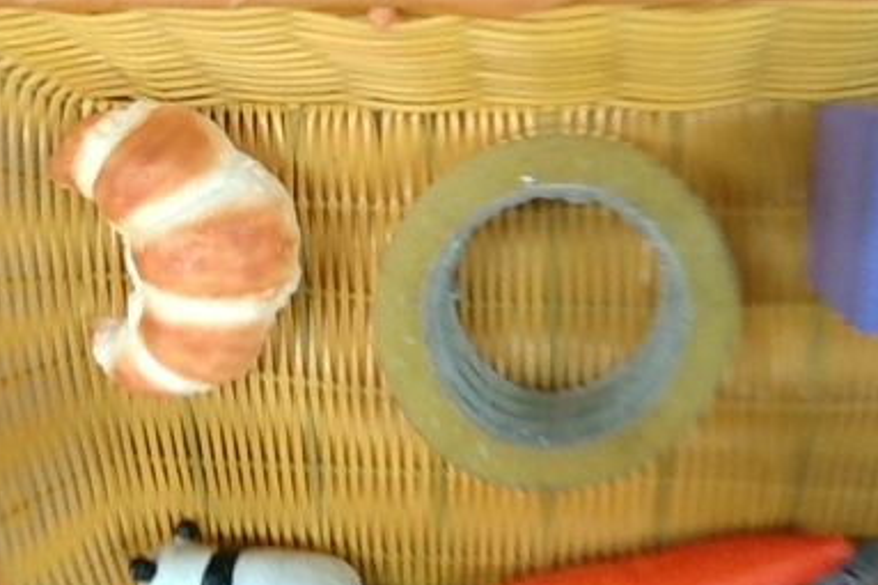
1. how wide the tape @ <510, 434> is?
About 0.110m.
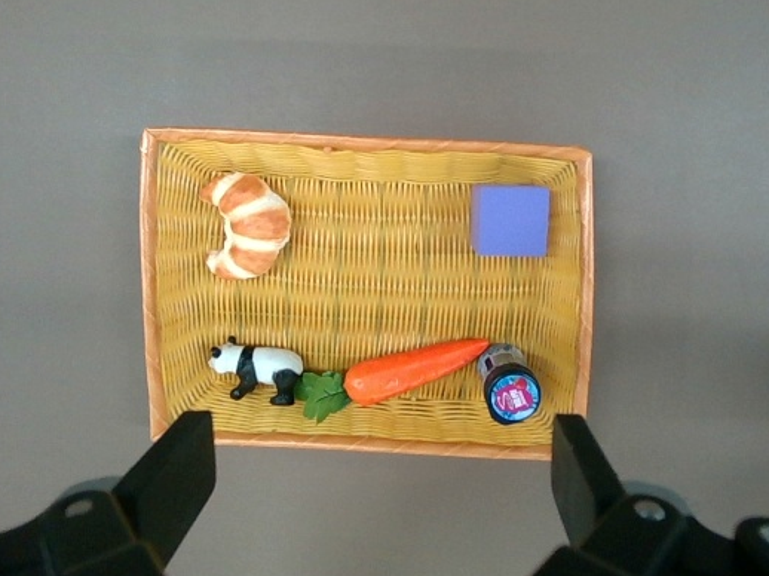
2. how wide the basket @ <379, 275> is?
About 0.277m.
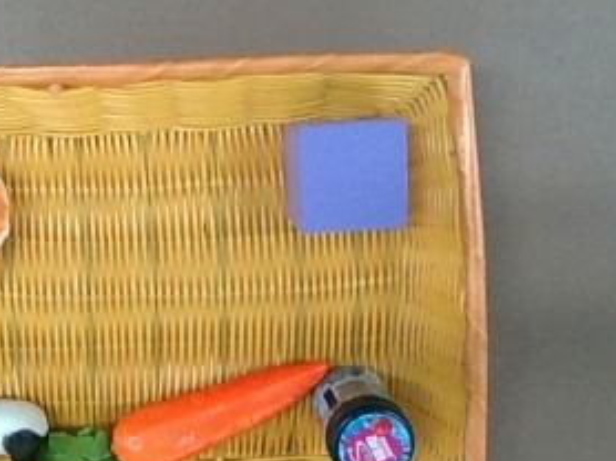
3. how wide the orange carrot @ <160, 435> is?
About 0.034m.
